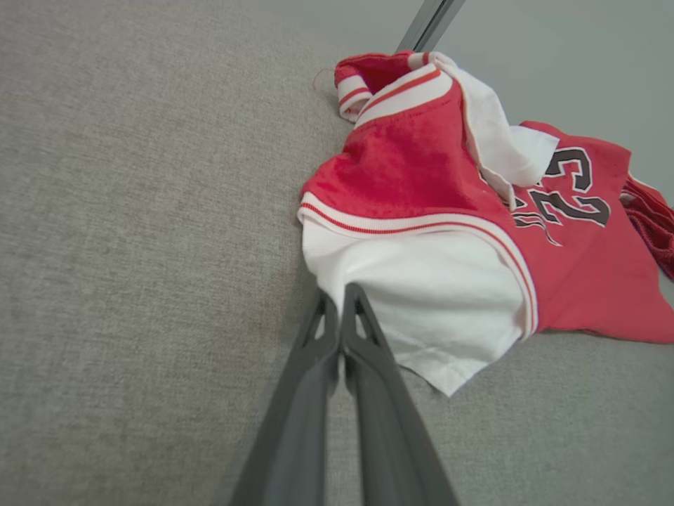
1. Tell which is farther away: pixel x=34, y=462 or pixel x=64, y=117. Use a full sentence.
Comparing how far pixel x=34, y=462 and pixel x=64, y=117 are from the camera, the farther is pixel x=64, y=117.
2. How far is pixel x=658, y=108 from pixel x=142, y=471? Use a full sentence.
The actual distance between pixel x=658, y=108 and pixel x=142, y=471 is close to 1.137 meters.
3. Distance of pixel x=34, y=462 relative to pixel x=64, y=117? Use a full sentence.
The 3D distance between pixel x=64, y=117 and pixel x=34, y=462 comes to 0.133 meters.
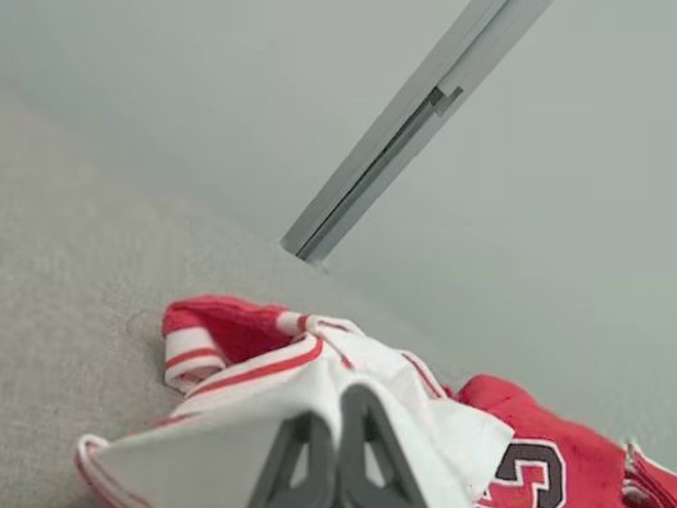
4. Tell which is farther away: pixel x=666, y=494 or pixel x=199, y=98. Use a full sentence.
Comparing how far pixel x=666, y=494 and pixel x=199, y=98 are from the camera, the farther is pixel x=199, y=98.
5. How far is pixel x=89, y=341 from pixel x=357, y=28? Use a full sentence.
The actual distance between pixel x=89, y=341 and pixel x=357, y=28 is close to 0.514 meters.
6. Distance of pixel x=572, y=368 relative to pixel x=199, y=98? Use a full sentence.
The 3D distance between pixel x=199, y=98 and pixel x=572, y=368 comes to 0.690 meters.
